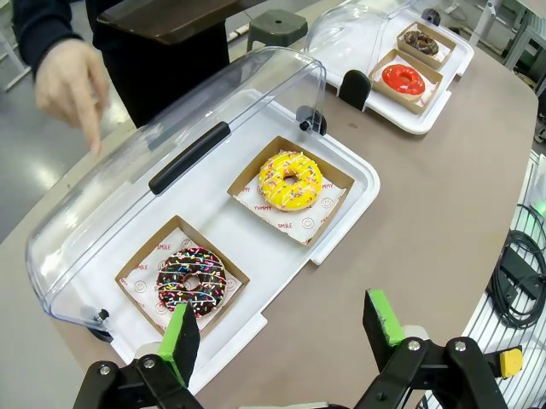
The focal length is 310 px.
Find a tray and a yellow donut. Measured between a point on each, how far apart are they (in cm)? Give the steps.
Tray: at (220, 219), depth ≈ 45.0 cm
Yellow donut: at (287, 196), depth ≈ 43.2 cm
Difference in the image plane ≈ 10.2 cm
Depth difference = 45.0 − 43.2 = 1.8 cm
Distance = √(difference in the image plane² + depth difference²) = √(10.2² + 1.8²) = 10.4 cm
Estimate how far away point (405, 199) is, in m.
0.473
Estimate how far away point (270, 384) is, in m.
0.361
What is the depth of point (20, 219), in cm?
146.5
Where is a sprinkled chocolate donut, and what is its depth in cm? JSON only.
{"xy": [200, 263], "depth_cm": 38.3}
